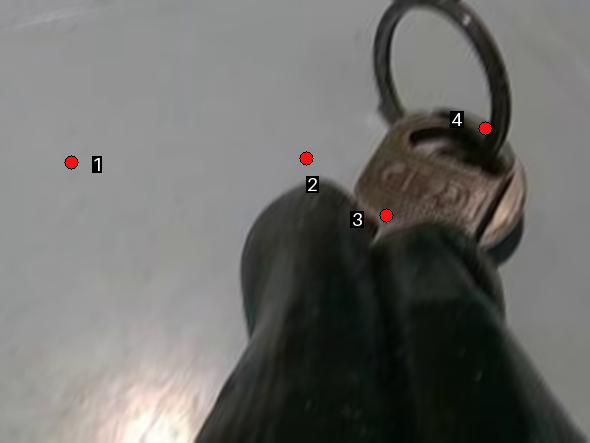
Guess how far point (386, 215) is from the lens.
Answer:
12.7 centimeters
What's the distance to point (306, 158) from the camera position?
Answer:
11.9 centimeters
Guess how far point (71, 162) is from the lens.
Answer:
11.7 centimeters
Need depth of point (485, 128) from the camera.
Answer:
14.3 centimeters
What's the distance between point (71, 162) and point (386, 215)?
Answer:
4.8 centimeters
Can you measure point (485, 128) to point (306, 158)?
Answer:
4.1 centimeters
